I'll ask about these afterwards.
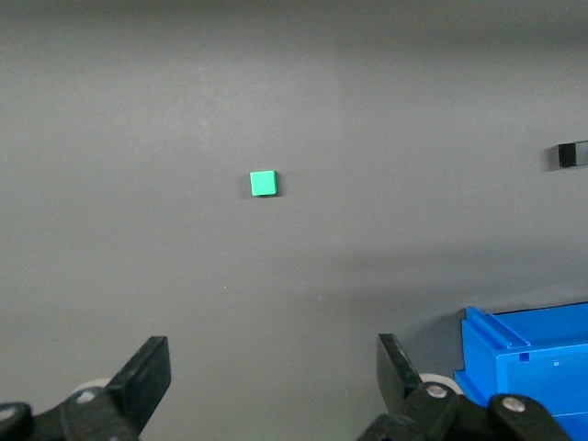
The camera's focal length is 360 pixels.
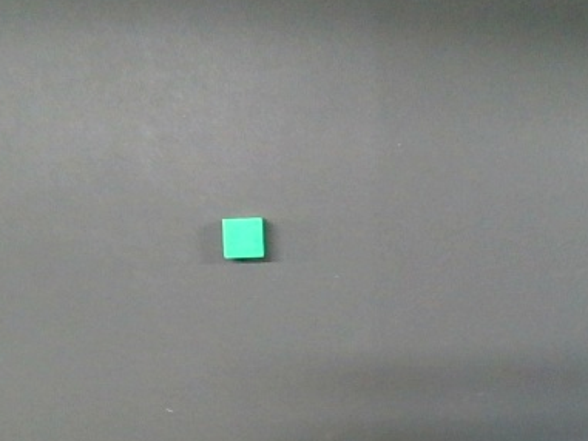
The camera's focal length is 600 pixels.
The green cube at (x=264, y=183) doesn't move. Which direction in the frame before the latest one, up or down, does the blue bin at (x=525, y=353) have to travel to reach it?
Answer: up
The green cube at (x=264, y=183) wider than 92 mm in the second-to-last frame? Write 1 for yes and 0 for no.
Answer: 0
